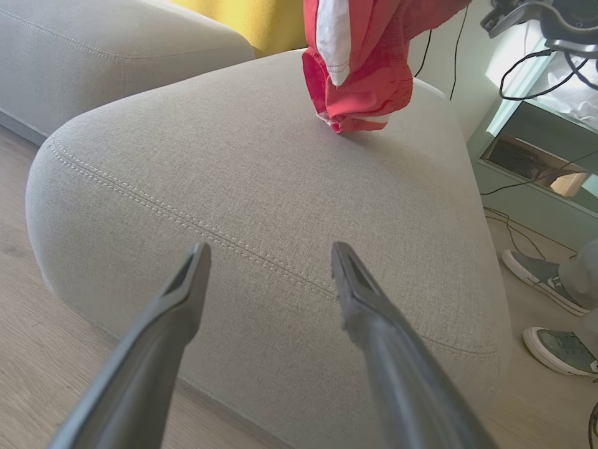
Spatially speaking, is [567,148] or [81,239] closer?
[81,239]

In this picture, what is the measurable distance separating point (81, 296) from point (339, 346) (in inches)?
12.14

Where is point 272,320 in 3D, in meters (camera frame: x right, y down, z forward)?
(-0.023, 0.082, 0.263)

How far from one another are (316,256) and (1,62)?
790mm

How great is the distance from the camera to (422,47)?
4.028 feet

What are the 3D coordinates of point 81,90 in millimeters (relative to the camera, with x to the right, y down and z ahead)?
(-410, -254, 538)

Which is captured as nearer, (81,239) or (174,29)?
(81,239)

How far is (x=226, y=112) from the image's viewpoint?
1.250ft

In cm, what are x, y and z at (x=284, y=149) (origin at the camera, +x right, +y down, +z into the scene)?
(-1.6, -8.6, 35.0)

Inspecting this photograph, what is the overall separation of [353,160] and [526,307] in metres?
0.861

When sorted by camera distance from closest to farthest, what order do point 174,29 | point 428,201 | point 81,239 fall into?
point 81,239 → point 428,201 → point 174,29

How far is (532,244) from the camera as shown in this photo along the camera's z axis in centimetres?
123.3

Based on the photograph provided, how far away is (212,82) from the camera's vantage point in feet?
1.469

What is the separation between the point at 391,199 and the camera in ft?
1.110

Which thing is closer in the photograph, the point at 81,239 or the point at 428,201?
the point at 81,239

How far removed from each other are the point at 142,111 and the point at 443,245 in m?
0.363

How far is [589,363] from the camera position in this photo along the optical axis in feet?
2.441

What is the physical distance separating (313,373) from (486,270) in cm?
20.1

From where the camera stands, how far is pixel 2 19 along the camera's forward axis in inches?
20.96

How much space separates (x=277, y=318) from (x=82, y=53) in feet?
1.976

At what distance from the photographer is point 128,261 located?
0.945 ft

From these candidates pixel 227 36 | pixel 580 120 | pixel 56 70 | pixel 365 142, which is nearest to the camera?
pixel 365 142

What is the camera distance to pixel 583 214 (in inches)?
48.85
